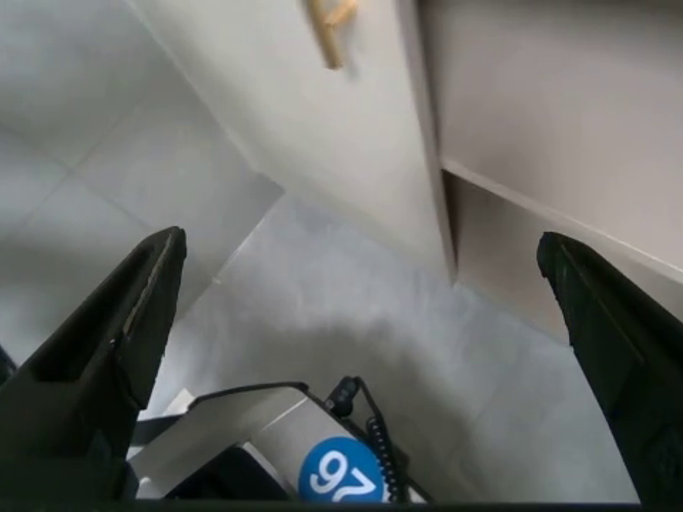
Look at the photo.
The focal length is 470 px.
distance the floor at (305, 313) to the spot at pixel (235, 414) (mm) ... 317
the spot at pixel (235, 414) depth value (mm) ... 579
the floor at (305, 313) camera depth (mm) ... 876
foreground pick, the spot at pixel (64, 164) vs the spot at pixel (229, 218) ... spot at pixel (64, 164)
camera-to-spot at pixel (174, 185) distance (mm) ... 768
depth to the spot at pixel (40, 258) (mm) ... 677
